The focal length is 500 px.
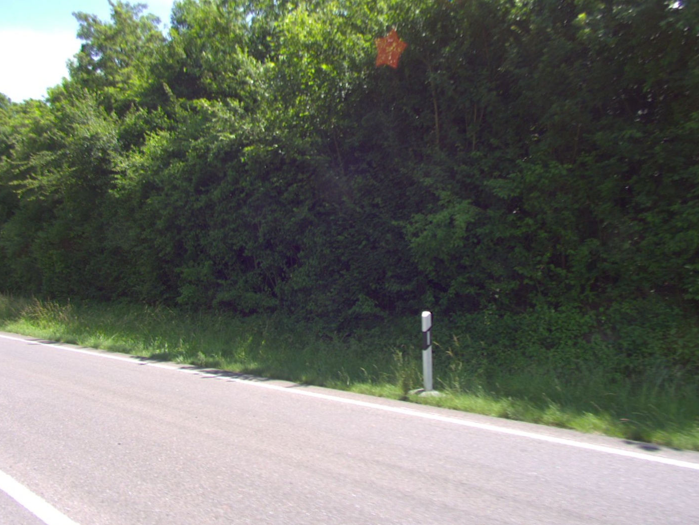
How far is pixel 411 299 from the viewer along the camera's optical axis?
12028mm

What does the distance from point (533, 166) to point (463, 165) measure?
1.60 meters

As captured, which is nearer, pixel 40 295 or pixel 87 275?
pixel 87 275

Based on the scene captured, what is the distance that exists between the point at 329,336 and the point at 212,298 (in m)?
5.93

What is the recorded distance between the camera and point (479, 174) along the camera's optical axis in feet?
34.2

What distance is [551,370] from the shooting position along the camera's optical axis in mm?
8694

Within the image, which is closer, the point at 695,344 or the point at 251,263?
the point at 695,344

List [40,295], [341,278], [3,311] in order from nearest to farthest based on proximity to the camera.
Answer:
[341,278]
[3,311]
[40,295]

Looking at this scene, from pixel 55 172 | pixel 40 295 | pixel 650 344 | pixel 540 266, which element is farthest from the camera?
pixel 40 295

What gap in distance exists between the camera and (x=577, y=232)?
392 inches

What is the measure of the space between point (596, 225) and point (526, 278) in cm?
163

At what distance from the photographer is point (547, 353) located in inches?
362

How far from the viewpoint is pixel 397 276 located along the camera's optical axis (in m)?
12.0

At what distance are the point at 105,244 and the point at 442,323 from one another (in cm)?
1437

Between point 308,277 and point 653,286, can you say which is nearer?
point 653,286

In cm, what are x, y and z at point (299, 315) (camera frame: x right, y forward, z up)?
(-144, 1395, -143)

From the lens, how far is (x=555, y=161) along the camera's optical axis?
32.2 ft

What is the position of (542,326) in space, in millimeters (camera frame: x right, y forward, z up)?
(3665, 9981, -1199)

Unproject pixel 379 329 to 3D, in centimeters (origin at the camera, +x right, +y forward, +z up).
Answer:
(67, 1164, -149)

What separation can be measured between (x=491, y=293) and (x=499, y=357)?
5.66 ft

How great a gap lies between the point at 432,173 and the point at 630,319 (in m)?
4.45

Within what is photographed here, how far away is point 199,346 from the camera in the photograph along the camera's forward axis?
11.2 m

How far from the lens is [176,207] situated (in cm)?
1617
